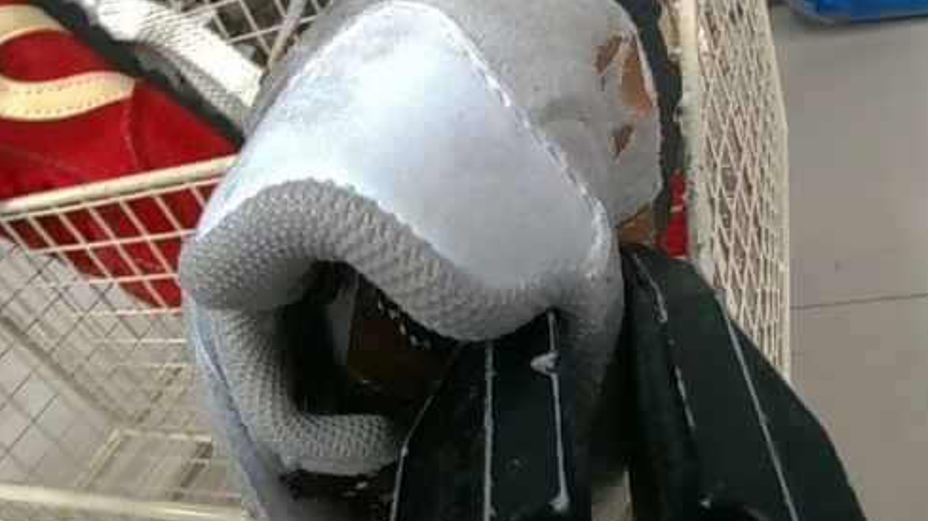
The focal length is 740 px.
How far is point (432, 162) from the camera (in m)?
0.061
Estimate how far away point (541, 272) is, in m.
0.066
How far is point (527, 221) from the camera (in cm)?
6.5
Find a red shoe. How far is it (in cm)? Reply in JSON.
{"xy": [23, 103], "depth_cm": 19.3}
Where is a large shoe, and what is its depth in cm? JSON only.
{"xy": [449, 154], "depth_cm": 6.2}
